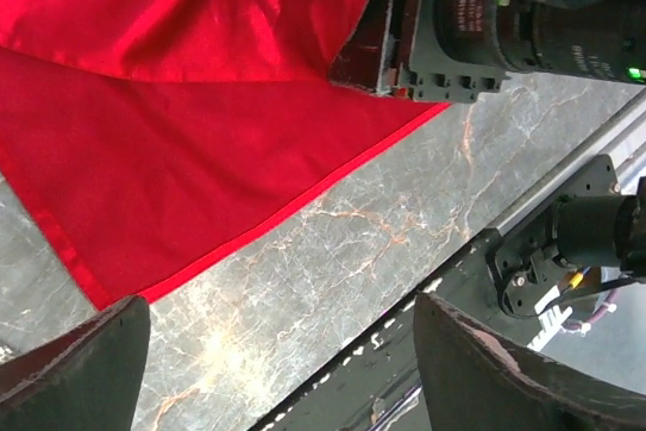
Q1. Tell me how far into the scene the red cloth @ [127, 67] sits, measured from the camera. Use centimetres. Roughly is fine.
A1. Approx. 28cm.

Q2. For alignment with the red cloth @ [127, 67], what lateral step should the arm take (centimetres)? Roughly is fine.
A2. Left: 8cm.

